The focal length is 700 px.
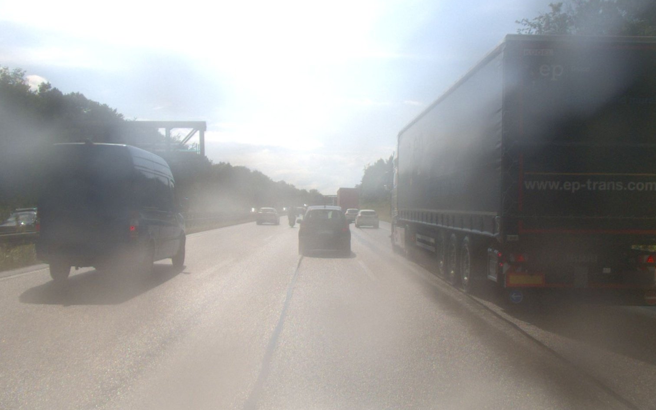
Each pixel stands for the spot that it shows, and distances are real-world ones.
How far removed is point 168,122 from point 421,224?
40583 mm

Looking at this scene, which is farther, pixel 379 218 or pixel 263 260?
pixel 379 218

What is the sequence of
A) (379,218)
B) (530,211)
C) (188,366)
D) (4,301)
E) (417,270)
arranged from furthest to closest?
(379,218), (417,270), (4,301), (530,211), (188,366)

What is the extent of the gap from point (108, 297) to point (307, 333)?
4.85 metres

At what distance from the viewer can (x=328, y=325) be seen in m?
9.50

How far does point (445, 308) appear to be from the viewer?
11167mm

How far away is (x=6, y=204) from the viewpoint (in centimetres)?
7958

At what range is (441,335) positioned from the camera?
8715 mm

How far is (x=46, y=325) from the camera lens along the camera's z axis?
30.2 feet

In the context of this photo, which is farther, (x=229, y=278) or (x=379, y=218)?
(x=379, y=218)

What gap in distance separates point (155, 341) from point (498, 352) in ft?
12.6

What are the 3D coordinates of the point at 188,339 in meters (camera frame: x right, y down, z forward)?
(-1.62, 1.50, 8.23)

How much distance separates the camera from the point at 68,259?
1252 cm

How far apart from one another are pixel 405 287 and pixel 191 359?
25.0 feet

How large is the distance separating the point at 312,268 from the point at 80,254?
746 cm

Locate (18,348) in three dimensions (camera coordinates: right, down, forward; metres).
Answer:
(-3.36, 1.48, 7.66)

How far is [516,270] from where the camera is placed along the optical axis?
10198 millimetres

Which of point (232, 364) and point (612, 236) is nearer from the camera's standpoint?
point (232, 364)

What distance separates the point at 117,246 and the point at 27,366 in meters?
5.78

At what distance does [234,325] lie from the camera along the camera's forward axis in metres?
9.49

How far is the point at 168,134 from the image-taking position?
2205 inches

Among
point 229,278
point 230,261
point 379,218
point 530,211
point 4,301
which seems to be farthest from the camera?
point 379,218

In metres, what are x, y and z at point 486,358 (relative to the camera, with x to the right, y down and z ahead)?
(1.71, 1.56, 7.53)
